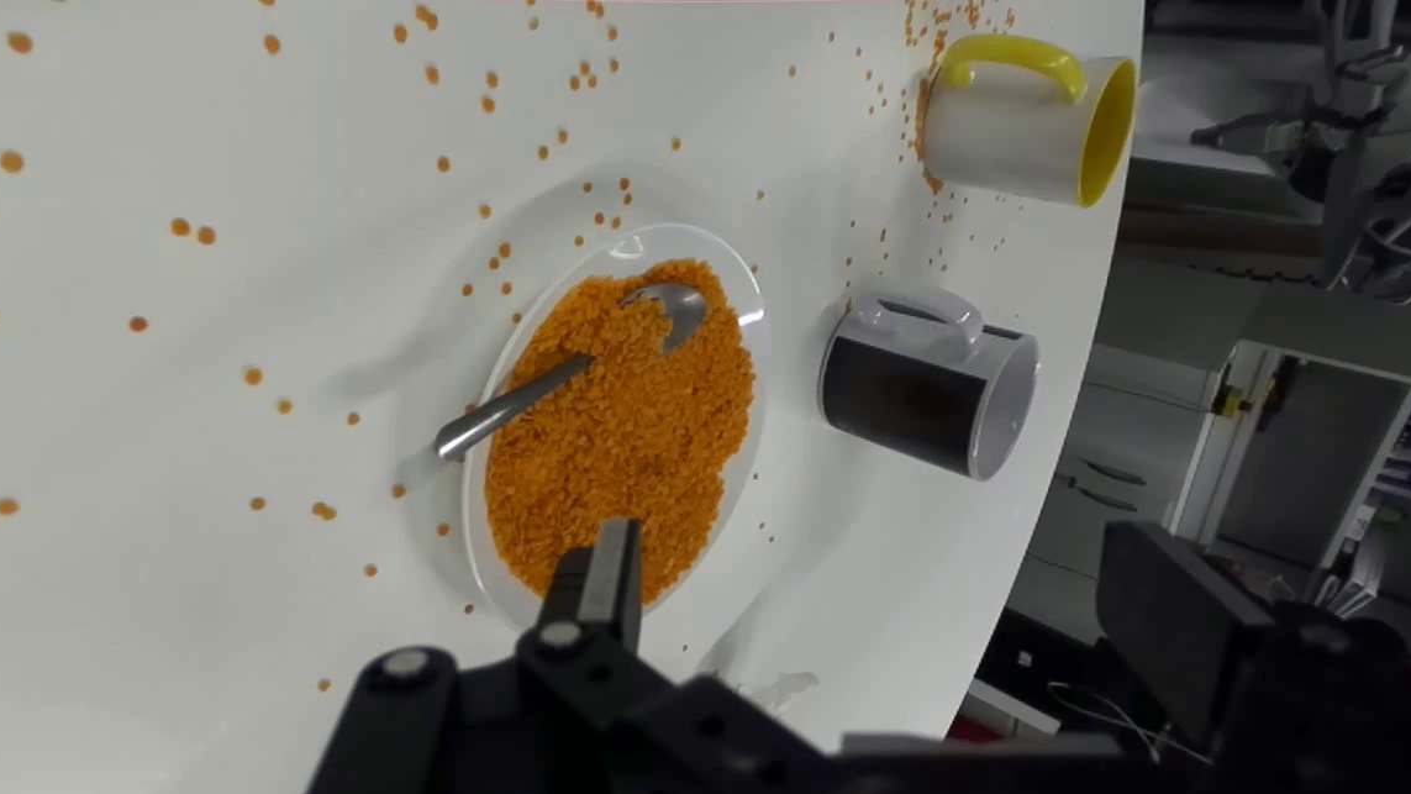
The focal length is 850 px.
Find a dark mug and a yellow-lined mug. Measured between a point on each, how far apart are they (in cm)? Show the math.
Dark mug: pixel (911, 383), depth: about 46.8 cm
Yellow-lined mug: pixel (1010, 136), depth: about 47.6 cm
Difference across the image: about 15.1 cm
Depth difference = 47.6 - 46.8 = 0.8 cm
Total distance = sqrt(difference across the image^2 + depth difference^2) = sqrt(15.1^2 + 0.8^2) = 15.1 cm
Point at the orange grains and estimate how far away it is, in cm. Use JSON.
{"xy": [615, 456], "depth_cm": 36.1}
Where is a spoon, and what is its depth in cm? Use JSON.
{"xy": [522, 403], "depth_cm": 30.0}
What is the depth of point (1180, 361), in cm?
221.7
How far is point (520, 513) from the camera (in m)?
0.333
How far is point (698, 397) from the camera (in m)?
0.398
